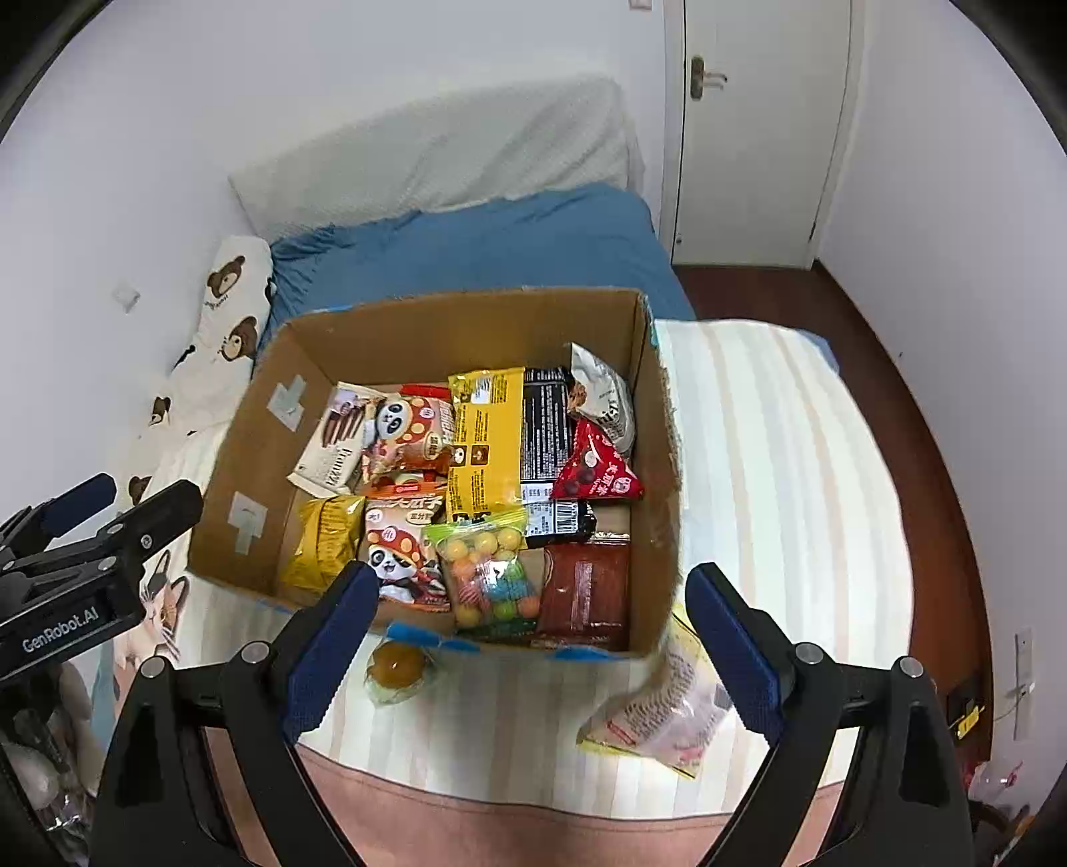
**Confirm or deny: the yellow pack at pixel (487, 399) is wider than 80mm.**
No.

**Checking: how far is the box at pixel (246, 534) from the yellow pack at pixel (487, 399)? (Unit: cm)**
Approximately 24.1cm.

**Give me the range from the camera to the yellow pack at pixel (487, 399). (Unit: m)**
Approximately 0.324m.

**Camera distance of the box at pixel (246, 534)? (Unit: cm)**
Approximately 28.8cm.

